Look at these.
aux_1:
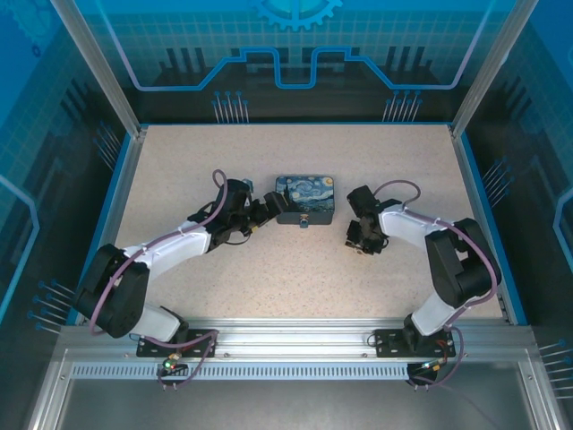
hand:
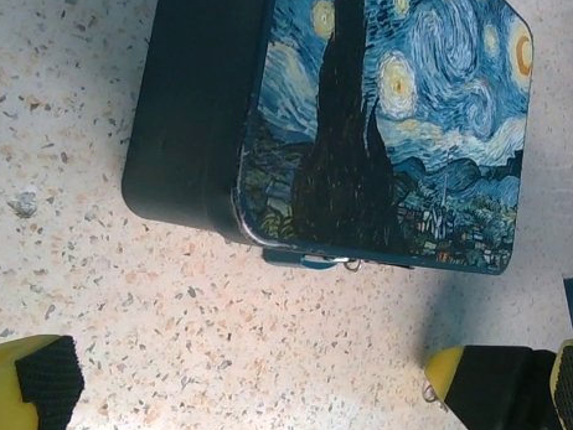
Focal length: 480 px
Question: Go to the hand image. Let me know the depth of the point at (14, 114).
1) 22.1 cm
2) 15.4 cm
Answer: 2) 15.4 cm

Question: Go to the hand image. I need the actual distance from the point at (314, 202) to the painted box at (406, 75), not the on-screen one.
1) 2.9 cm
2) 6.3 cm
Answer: 2) 6.3 cm

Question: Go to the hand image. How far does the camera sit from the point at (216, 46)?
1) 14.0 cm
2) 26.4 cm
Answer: 1) 14.0 cm

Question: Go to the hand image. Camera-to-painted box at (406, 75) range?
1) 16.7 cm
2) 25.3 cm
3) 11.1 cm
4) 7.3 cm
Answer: 1) 16.7 cm

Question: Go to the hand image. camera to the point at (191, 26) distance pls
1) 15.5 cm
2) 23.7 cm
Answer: 1) 15.5 cm

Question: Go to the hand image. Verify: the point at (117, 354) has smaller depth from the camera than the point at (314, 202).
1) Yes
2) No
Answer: 2) No

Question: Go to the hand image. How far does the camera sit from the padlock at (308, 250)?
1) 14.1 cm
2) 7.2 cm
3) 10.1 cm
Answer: 1) 14.1 cm

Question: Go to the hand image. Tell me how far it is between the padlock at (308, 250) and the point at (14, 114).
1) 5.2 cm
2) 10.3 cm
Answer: 2) 10.3 cm

